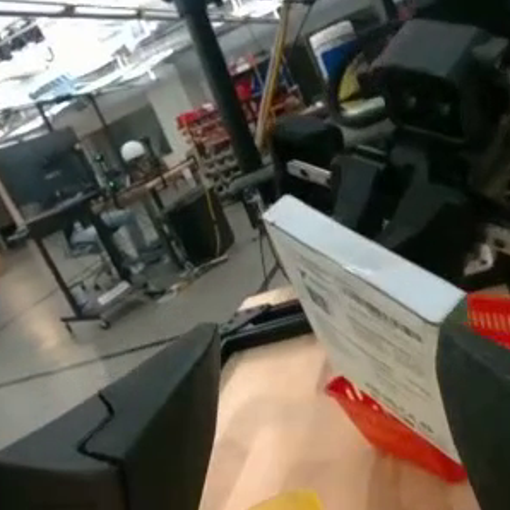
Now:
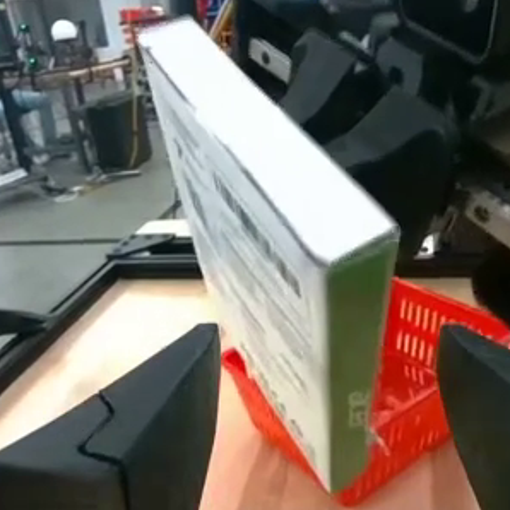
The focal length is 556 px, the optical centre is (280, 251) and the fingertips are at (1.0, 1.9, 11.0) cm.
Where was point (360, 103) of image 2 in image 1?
[390, 193]
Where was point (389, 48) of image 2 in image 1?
[399, 151]
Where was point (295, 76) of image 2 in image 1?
[337, 188]
